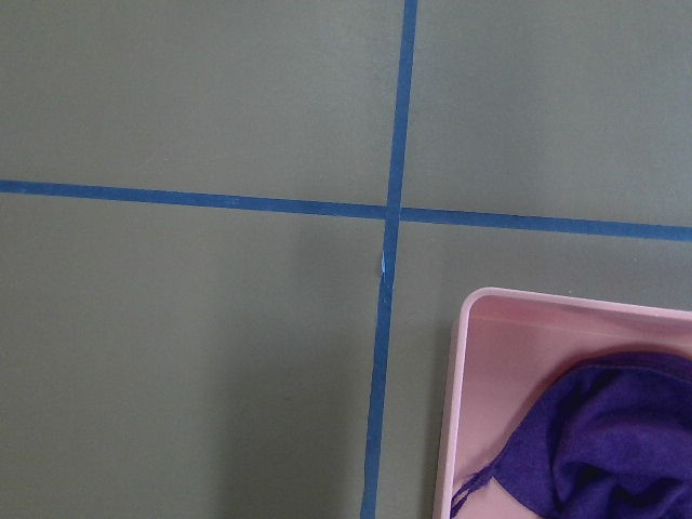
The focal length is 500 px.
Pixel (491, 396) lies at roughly 0.341 m from the camera.
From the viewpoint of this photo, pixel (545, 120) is 0.367 m away.
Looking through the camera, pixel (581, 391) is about 0.328 m away.
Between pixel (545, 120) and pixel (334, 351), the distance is 0.229 m.
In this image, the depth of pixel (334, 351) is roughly 0.356 m.
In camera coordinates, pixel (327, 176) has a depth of 0.374 m.
